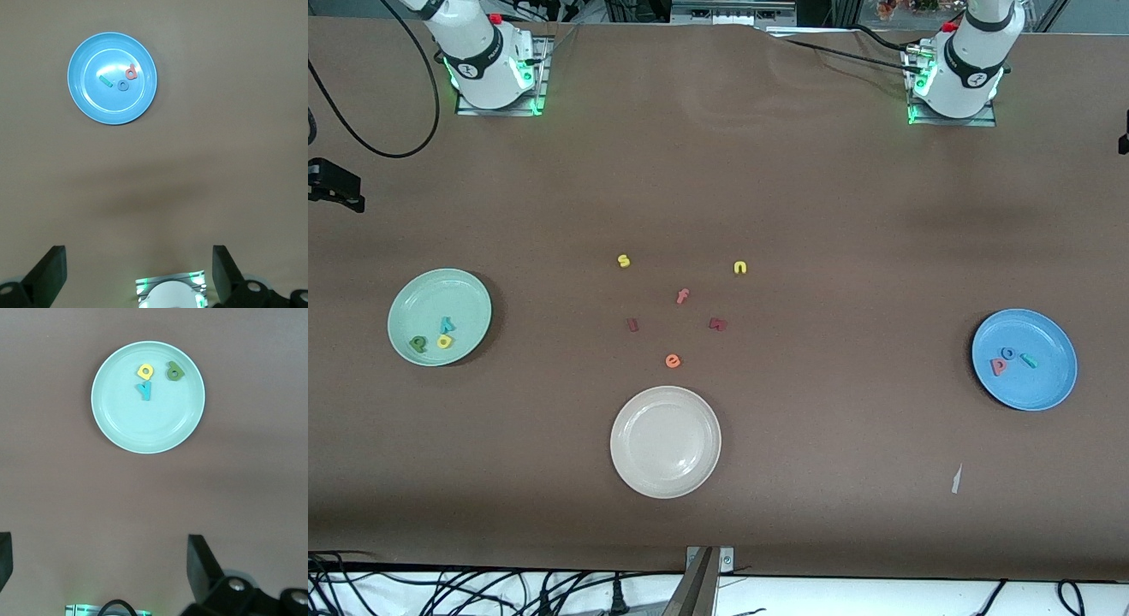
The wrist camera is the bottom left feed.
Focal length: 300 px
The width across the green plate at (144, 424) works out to 20.0 cm.
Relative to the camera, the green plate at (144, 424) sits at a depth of 55.5 cm.
